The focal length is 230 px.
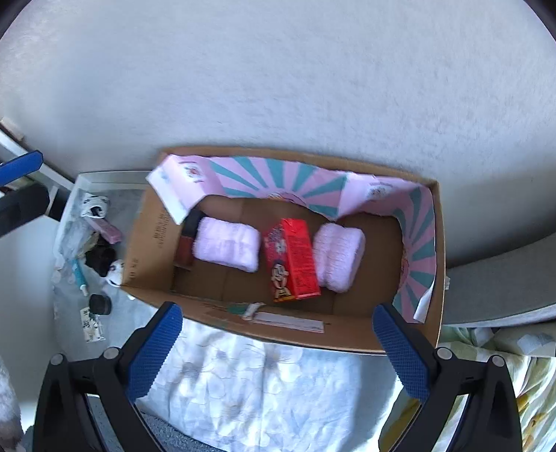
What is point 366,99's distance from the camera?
15.2cm

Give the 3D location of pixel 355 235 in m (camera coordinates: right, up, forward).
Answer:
(0.085, -0.009, 0.239)

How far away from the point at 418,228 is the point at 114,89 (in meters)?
0.354

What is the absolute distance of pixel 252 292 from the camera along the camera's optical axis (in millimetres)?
273

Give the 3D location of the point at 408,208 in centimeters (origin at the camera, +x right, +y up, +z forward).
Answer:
(15.3, 2.2, 23.4)

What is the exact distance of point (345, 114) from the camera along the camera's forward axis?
172 millimetres

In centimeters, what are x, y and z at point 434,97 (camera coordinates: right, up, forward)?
(11.8, 9.9, 12.1)

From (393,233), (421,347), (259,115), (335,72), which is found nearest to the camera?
(421,347)

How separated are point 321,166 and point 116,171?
13.63 inches

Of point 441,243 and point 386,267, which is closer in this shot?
point 441,243

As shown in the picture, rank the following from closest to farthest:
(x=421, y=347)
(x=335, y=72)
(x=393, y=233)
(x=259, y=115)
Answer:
(x=421, y=347) → (x=335, y=72) → (x=259, y=115) → (x=393, y=233)

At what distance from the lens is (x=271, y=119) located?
0.652 ft

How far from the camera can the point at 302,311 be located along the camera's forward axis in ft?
0.822

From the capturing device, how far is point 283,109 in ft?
0.606

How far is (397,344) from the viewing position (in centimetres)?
7.4

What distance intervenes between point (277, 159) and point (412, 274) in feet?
0.608

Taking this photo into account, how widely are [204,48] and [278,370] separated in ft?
1.112

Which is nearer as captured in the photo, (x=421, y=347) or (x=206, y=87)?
(x=421, y=347)

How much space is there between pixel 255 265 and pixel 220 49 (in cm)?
22.6

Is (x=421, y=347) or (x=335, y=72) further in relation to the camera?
(x=335, y=72)

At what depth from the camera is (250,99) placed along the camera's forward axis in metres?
0.179

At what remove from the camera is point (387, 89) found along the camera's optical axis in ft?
0.445

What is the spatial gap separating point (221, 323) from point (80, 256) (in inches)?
15.15
